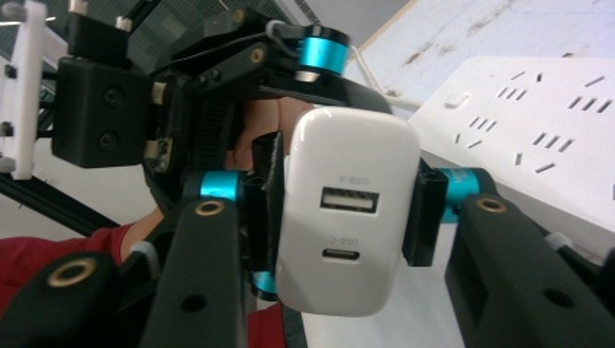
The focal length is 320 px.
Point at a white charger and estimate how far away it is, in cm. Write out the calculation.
Position in the image: (356, 148)
Endpoints: (331, 314), (361, 110)
Size in pixels = √((361 − 331)² + (314 − 110)²) = 206 px
Real size ≈ 6.1 cm
Depth = focal length × real size ÷ size in pixels = 320 × 6.1 ÷ 206 = 9.5 cm
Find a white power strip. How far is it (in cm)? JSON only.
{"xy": [515, 119], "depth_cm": 17.5}
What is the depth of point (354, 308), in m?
0.10
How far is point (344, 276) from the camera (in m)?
0.09
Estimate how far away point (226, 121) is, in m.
0.17
